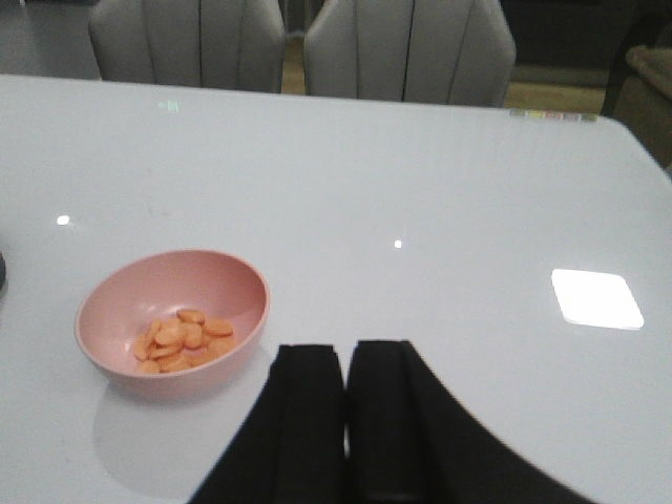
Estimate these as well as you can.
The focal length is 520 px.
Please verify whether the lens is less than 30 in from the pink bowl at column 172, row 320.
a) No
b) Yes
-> b
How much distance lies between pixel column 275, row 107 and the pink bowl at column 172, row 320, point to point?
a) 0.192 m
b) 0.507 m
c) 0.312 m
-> b
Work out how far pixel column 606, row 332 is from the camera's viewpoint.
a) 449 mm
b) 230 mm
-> a
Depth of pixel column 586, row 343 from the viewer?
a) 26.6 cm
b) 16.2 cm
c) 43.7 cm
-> c
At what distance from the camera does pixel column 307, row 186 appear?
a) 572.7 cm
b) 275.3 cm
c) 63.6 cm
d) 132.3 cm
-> c
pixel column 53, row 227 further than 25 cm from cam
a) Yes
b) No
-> a
